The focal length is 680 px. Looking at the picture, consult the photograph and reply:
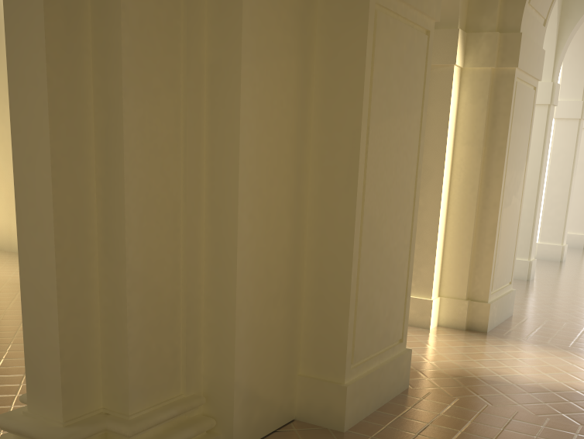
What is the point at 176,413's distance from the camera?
15.9 ft

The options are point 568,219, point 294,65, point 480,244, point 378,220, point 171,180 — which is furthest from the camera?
point 568,219

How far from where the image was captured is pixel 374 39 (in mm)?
5590

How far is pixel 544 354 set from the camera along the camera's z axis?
333 inches

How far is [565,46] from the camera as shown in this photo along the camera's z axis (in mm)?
13913

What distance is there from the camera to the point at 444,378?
732 centimetres

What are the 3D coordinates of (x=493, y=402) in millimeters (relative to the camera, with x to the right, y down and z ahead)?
(2034, 1826, 6567)

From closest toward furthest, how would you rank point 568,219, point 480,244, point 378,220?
point 378,220 → point 480,244 → point 568,219

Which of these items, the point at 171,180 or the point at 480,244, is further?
the point at 480,244

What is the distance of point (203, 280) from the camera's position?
5.15 meters

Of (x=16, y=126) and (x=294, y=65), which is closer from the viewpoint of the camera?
(x=16, y=126)

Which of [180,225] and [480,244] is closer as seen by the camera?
[180,225]

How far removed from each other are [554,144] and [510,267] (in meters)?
8.28

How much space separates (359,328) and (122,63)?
9.41 ft

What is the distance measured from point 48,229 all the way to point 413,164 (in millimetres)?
3504

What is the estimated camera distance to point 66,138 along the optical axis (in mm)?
4386

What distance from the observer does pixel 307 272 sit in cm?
584

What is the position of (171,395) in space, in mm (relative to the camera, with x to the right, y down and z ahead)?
(-905, 1304, 4976)

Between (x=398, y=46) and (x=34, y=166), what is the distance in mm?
3151

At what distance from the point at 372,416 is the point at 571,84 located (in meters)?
13.8

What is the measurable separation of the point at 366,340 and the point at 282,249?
4.03 feet

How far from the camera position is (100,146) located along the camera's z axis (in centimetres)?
455

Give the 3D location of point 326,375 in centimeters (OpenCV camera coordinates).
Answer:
(30, 135, 579)
